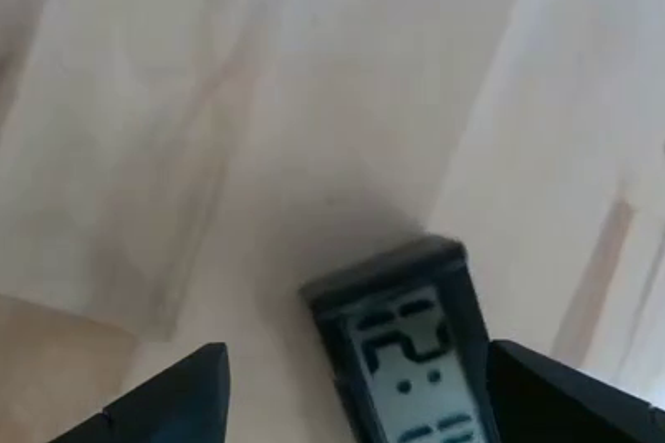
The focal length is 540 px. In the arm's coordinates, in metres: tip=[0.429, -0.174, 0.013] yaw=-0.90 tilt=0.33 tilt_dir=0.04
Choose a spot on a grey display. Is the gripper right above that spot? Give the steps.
Grey display: at (416, 390)
Where the gripper would land: (367, 357)
Error right in the image ≈ 0.011 m
Error up in the image ≈ -0.009 m
Image right, in the arm's axes = (cos(yaw), sin(yaw)) = (cos(-0.90), sin(-0.90)) = (0.622, -0.783)
Image up, in the arm's axes = (-sin(yaw), cos(yaw)) = (0.783, 0.622)
Move = error right · image right + error up · image up = 0.011 · (0.622, -0.783) + (-0.009) · (0.783, 0.622) = (0.000, -0.014) m
Target = tip + move = (0.429, -0.174) + (0.000, -0.014) = (0.429, -0.188) m
Distance to move = √(0.000² + (-0.014)²) = 0.014 m
Lined up (within 0.02 m)? 0.014 < 0.02, so yes
